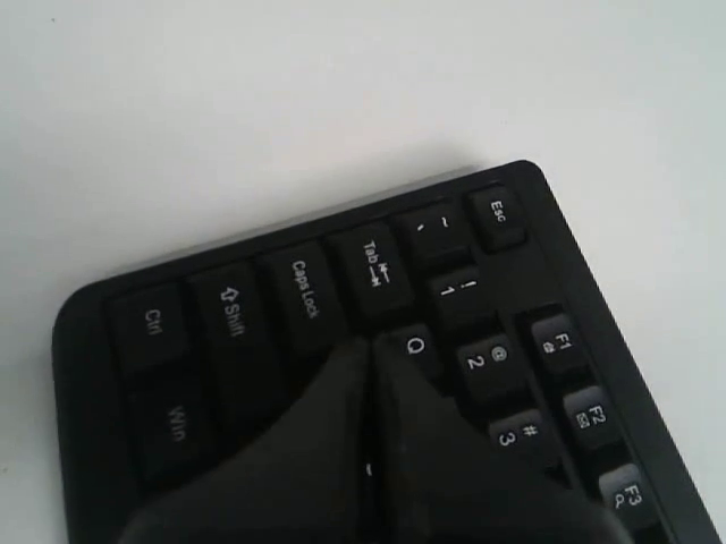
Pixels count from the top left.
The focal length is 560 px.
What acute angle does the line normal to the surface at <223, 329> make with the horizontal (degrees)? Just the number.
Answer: 89
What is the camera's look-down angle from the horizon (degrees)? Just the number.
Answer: 72
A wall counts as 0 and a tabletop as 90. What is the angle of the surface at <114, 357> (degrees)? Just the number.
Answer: 68
